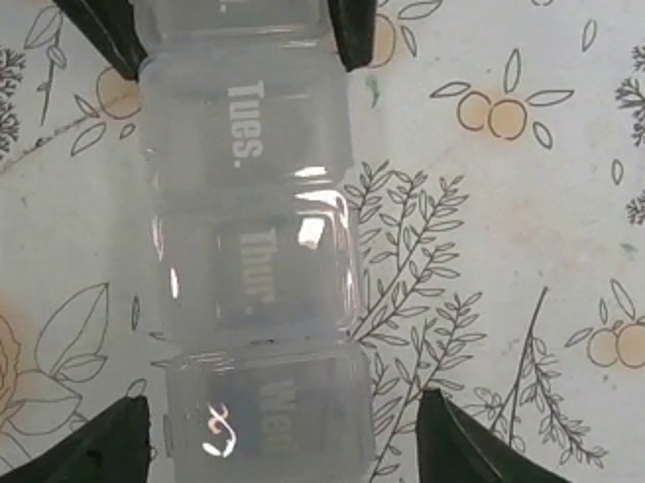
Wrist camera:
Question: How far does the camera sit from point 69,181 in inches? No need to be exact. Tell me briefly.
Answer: From the lens, point 69,181 is about 7 inches away.

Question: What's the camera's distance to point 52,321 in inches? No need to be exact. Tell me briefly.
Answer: The camera is separated from point 52,321 by 7 inches.

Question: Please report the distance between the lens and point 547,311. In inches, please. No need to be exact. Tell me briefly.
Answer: Point 547,311 sits 7 inches from the camera.

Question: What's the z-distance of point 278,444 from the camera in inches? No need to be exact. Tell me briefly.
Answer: Point 278,444 has a depth from the camera of 6 inches.

